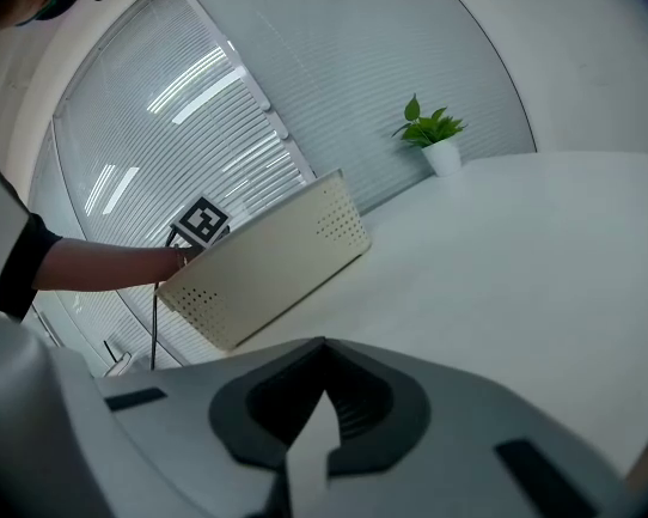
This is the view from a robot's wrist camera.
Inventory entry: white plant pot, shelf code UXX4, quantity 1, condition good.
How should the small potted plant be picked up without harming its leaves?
Grip it gently by the pot and keep it upright.
What distance separates point (465, 127) from the camera? Reply in plain English.
The camera is 0.457 metres from point (465, 127).
Is the basket at (267, 264) out past 0.2 metres from the camera? True or false?
true
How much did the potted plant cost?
The photo can't tell us what the plant cost.
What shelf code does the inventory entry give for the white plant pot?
UXX4
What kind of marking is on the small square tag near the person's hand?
A black-and-white blocky code pattern
